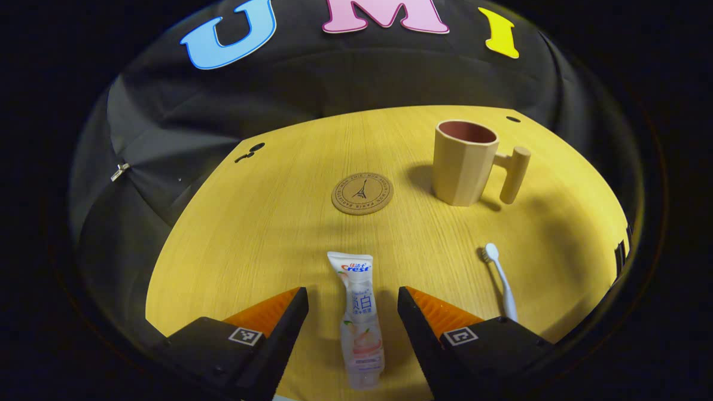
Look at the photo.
Is the separation between the cup at <463, 161> and the camera under 13 inches? Write 1 for yes and 0 for no. Answer: 1
Is the separation between the coaster at <362, 193> and the camera under 20 inches? Write 1 for yes and 0 for no. Answer: 1
Is the separation between the desk at <258, 225> and the camera under 5 inches? Write 1 for yes and 0 for no. Answer: 0
Is the separation between the surface at <353, 236> and the camera under 15 inches? Write 1 for yes and 0 for no. Answer: 1
Is the separation between the surface at <496, 187> and the camera under 7 inches? Write 1 for yes and 0 for no. Answer: 0
Is the separation between the surface at <239, 143> and the camera under 40 inches? Write 1 for yes and 0 for no. Answer: 1
